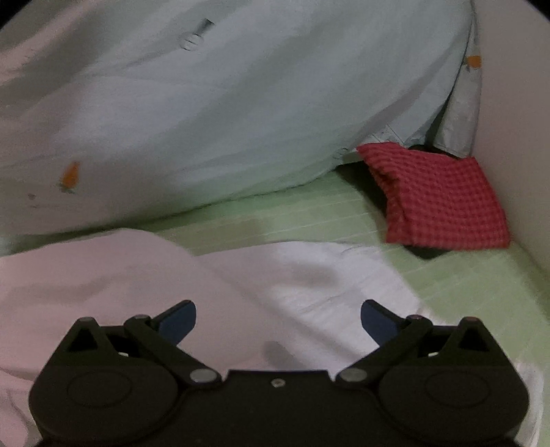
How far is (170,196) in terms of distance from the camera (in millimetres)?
405

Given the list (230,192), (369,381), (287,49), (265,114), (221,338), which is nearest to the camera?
(369,381)

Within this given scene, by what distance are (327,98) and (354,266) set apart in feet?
0.83

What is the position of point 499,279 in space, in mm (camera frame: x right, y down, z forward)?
(321, 60, 272)

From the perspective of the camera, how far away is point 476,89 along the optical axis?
31.8cm

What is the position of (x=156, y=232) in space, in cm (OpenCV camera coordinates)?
(-21.4, -0.9, 40.8)

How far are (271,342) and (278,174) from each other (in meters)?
0.30

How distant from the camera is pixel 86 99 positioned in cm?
24.5

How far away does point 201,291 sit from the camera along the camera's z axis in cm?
27.1

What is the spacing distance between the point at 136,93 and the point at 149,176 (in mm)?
138

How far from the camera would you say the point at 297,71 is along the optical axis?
30.4 centimetres

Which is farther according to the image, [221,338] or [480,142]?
[480,142]

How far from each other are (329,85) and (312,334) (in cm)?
33.3

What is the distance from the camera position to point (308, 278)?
27.1cm

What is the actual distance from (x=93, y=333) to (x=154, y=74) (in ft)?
1.10

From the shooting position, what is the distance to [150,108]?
291 mm

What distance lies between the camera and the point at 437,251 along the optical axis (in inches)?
12.89

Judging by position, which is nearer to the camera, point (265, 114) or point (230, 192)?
point (265, 114)

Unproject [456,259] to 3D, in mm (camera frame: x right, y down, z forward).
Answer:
(256, 31, 311)

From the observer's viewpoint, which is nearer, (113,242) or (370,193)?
(113,242)

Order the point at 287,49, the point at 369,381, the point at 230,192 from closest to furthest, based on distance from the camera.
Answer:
the point at 369,381
the point at 287,49
the point at 230,192

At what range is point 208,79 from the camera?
28.7 centimetres

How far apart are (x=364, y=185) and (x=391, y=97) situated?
7.22 inches
